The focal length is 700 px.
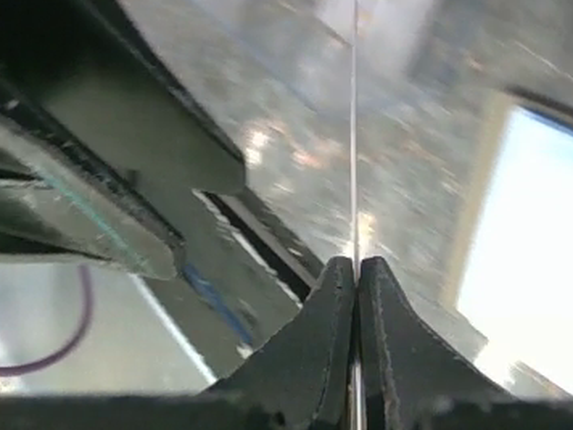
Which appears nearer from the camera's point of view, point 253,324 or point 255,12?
point 255,12

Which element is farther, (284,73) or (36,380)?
(36,380)

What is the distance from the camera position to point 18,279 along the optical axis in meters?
0.813

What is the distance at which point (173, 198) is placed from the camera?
493mm

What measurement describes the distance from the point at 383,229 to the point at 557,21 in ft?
0.436

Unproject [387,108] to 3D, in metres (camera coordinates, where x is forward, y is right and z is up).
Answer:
(0.318, 0.047, 0.049)

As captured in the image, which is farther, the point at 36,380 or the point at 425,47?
the point at 36,380

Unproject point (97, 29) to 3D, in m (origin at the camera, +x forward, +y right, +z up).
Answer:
(0.183, -0.048, 0.048)

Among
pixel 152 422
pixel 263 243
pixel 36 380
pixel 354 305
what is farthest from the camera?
pixel 36 380

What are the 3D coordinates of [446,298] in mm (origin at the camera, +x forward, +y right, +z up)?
(313, 74, -38)

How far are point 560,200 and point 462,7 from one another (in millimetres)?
89

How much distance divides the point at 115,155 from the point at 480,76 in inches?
5.84

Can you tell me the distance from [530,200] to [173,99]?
0.140m

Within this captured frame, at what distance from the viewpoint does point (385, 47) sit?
310 millimetres

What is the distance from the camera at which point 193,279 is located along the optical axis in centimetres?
48.6

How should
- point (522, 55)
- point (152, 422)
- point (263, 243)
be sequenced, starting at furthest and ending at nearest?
1. point (263, 243)
2. point (522, 55)
3. point (152, 422)

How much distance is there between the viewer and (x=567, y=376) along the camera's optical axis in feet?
0.838

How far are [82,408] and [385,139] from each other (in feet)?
0.970

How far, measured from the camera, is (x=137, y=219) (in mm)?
166

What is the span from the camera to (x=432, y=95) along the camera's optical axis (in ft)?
0.966

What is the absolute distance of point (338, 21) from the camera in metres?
0.330

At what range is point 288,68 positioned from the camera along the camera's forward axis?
36.7cm

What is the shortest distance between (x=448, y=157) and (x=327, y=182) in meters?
0.083
